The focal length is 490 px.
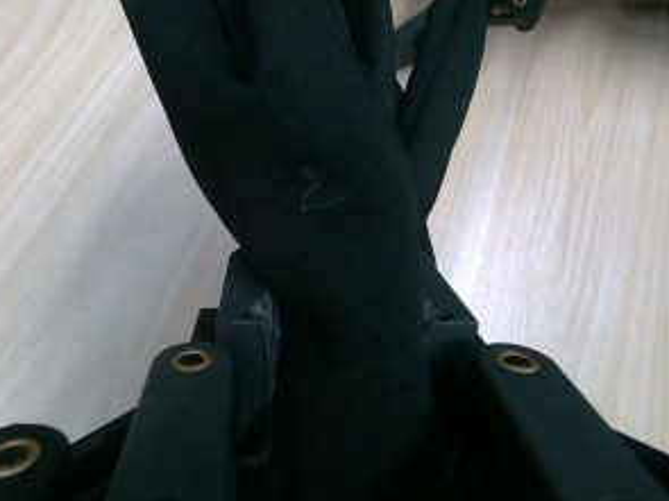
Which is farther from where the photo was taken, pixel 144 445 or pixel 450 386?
pixel 450 386

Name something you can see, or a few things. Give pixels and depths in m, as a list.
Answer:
- glove [323, 184]: 0.081 m

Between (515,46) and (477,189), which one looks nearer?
(477,189)

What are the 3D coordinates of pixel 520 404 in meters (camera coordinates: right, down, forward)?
(0.023, 0.020, 0.065)

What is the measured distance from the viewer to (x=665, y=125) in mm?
301

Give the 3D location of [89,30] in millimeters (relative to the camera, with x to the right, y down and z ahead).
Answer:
(-125, -112, 237)

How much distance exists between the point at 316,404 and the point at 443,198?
18.7 centimetres

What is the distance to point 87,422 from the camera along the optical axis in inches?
6.86

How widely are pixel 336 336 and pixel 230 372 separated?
1.8 cm

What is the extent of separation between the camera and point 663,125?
0.987 feet

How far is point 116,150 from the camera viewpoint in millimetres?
216

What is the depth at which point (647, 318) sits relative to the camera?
0.823ft

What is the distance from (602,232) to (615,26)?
0.151 meters

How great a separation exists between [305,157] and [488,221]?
18.8 centimetres

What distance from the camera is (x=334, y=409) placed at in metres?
0.077

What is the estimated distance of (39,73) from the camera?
222mm

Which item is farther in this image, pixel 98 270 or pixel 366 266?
pixel 98 270

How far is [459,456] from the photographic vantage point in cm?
7.9
